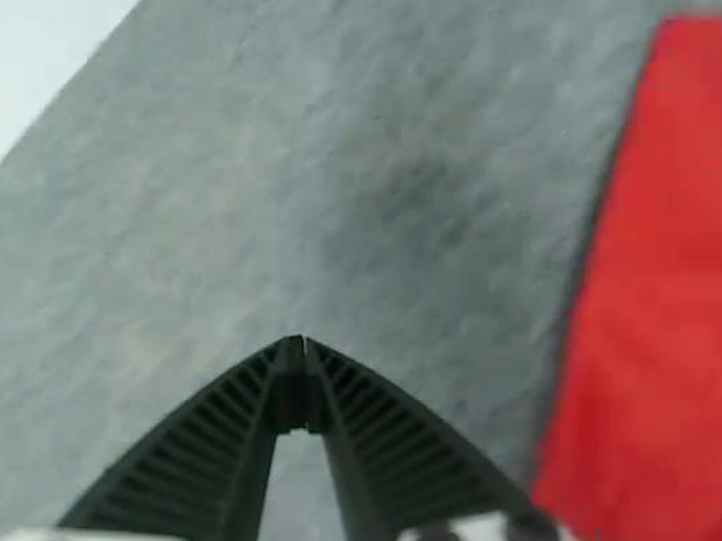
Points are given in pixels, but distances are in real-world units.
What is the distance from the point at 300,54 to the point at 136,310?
135 millimetres

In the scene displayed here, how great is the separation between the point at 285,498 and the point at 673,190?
176mm

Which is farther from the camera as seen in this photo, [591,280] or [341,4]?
[341,4]

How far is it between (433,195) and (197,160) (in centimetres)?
11.0

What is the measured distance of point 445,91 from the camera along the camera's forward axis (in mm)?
242

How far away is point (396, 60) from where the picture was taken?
0.251 metres

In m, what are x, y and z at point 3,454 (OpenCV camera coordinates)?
(-0.157, 0.081, 0.259)

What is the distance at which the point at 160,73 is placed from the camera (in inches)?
11.17

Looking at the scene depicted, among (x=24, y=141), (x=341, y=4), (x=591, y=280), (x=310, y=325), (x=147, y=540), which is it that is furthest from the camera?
(x=24, y=141)

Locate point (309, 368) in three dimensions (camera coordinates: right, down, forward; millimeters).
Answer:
(-11, 21, 125)

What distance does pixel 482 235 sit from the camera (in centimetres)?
22.6

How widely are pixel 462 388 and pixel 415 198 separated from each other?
7.5 centimetres

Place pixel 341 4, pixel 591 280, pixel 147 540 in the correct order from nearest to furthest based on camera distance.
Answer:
pixel 147 540, pixel 591 280, pixel 341 4

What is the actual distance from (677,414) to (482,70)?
14.3cm

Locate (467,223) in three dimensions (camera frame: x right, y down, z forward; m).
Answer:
(0.041, -0.018, 0.229)

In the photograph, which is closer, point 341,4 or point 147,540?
point 147,540

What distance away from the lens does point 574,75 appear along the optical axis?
23.0 centimetres

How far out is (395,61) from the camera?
251 millimetres

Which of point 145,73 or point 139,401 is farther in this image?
point 145,73

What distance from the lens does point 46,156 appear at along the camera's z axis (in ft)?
0.957

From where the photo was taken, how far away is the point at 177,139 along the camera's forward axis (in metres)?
0.273

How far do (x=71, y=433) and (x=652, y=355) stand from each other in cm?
22.8

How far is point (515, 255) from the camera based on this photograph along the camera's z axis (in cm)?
22.2
